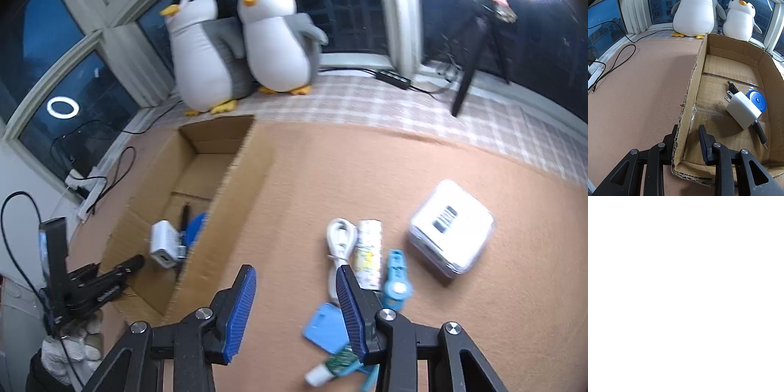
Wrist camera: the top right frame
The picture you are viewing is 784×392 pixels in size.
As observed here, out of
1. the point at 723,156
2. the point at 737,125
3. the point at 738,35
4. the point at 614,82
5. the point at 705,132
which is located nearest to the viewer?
the point at 723,156

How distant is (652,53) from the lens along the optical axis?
0.24 m

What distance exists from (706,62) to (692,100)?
0.12 m

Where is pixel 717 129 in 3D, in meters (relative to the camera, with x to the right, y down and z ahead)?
(0.046, 0.046, 0.126)

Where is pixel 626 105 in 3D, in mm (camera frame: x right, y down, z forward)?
(-121, 14, 158)

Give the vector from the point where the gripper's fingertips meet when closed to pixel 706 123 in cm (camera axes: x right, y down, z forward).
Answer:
(2.6, -0.4, 0.3)

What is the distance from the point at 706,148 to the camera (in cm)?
7.3

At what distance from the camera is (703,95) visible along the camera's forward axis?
0.16 metres

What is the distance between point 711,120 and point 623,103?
6.80 inches

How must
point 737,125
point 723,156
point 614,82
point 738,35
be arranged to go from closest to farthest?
point 723,156 < point 737,125 < point 614,82 < point 738,35

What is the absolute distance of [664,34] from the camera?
0.33 meters

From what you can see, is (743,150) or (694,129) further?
(694,129)

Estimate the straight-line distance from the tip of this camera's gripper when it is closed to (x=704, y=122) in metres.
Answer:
0.02

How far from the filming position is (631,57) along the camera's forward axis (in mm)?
249

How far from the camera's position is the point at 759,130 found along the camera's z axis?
4.08 inches

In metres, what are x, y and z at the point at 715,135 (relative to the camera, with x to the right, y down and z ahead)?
(0.042, 0.054, 0.121)

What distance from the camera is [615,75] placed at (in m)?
0.21

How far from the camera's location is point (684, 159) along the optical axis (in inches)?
4.18

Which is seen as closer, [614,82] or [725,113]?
[725,113]

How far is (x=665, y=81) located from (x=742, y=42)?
205 mm

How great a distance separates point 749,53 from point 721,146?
235mm

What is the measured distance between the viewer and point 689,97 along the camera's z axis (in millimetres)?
100

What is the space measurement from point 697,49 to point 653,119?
0.729 feet

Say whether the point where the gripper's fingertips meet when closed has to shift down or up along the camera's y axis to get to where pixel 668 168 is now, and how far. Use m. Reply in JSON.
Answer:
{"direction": "down", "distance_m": 0.059}

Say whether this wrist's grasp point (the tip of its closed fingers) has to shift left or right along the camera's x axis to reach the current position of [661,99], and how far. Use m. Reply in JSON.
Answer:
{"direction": "left", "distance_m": 0.047}

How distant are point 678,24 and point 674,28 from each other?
26mm

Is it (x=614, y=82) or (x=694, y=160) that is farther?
(x=614, y=82)
